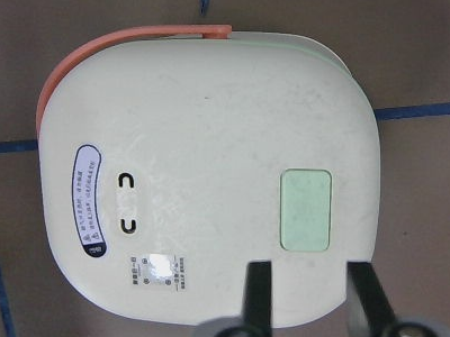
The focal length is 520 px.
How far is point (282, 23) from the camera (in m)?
0.430
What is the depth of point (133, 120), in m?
0.264
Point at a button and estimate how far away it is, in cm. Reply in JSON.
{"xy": [306, 189], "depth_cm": 26.2}
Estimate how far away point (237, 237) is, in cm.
27.0
